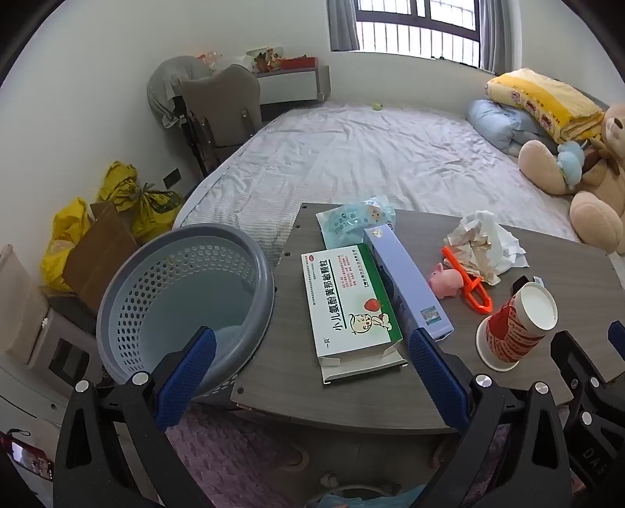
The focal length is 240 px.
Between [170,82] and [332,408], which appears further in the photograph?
[170,82]

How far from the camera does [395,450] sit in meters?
0.57

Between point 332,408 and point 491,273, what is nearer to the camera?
point 332,408

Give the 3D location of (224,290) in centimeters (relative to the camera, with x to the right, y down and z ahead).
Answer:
(-16.3, 5.4, 42.1)

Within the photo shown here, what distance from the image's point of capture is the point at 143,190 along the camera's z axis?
102.3cm

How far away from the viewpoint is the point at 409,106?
1.27 m

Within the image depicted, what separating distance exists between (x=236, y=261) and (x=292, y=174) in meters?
0.39

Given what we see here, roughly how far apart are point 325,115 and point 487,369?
4.187 ft

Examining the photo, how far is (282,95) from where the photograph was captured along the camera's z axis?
1.16 m

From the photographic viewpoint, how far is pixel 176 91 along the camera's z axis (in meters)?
0.91

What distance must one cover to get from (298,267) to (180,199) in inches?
47.01

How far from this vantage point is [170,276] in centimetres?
37.5

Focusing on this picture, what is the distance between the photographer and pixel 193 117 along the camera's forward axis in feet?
3.65

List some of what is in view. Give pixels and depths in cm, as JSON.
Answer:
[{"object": "lilac box", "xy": [406, 281], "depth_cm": 22.3}, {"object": "light-blue wrapper", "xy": [352, 223], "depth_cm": 31.0}, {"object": "grey perforated basket", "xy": [184, 297], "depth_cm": 40.1}, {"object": "green-and-white medicine box", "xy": [348, 305], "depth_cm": 22.7}]

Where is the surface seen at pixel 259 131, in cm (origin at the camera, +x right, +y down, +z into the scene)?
(-25.7, -62.7, 101.7)

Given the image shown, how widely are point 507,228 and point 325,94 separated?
1.43 metres

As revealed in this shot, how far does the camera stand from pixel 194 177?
5.349 ft

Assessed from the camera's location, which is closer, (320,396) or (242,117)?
(320,396)
